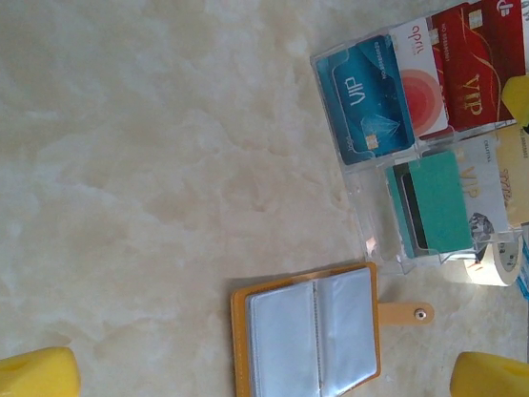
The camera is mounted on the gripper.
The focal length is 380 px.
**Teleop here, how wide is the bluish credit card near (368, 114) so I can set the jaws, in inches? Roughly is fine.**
2 in.

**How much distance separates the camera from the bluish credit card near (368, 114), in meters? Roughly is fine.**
0.30 m.

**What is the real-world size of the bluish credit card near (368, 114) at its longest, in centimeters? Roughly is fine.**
9 cm.

